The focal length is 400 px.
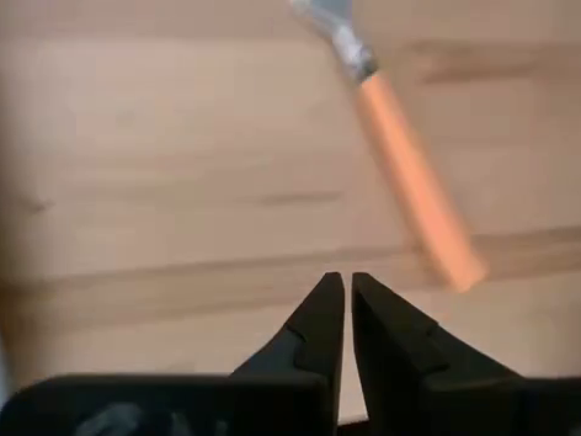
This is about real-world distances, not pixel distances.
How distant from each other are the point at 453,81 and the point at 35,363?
22.0cm

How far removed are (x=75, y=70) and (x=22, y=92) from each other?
0.02m

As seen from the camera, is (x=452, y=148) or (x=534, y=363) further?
(x=534, y=363)

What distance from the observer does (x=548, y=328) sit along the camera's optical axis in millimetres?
213

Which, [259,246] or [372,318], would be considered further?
[259,246]

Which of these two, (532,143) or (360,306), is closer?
(360,306)

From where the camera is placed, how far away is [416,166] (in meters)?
0.18

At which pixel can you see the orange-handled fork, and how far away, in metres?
(412,182), 0.182 metres

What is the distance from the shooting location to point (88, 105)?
0.16m

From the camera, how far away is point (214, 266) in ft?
0.58

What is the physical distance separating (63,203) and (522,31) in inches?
8.37

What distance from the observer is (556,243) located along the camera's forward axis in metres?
0.20

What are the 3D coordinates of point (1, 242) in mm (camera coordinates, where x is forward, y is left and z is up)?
(162, 113, -9)

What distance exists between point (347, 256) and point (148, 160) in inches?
3.78

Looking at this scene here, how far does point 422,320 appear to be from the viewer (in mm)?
73

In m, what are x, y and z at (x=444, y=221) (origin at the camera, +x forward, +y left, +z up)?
(0.186, -0.074, -0.001)

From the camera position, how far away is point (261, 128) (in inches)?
6.63

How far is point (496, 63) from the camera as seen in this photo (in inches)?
7.01
